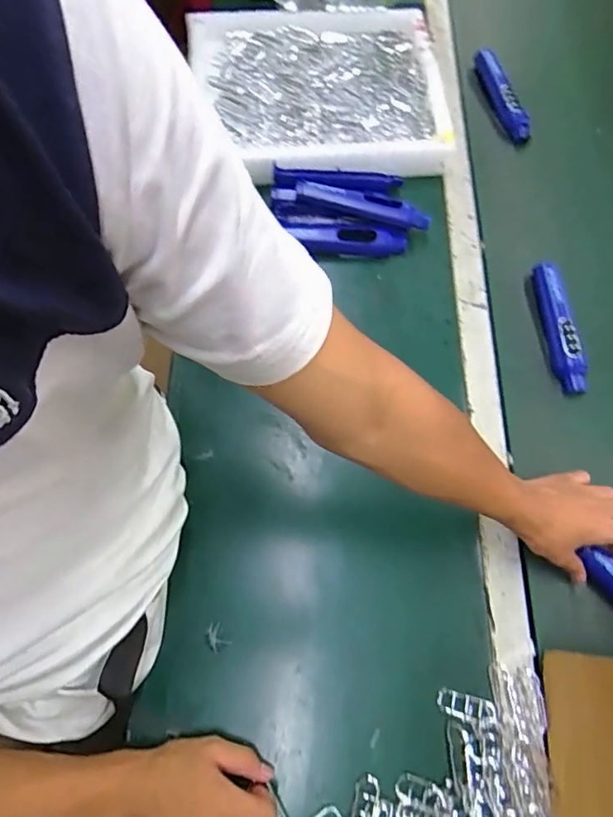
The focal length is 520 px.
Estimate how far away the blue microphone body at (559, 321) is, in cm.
63.6
